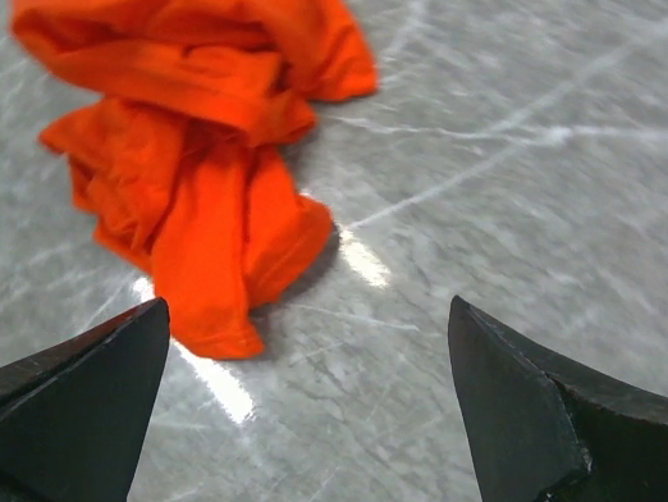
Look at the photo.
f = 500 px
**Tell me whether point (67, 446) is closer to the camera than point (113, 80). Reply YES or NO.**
YES

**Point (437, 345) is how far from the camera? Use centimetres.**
33cm

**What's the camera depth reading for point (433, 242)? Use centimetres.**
35cm

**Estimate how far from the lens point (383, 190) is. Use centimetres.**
37cm

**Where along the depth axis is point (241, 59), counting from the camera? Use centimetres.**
33cm

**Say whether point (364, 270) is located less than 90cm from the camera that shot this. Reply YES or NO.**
YES

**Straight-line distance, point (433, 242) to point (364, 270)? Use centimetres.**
5cm

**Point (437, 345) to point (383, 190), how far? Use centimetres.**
12cm

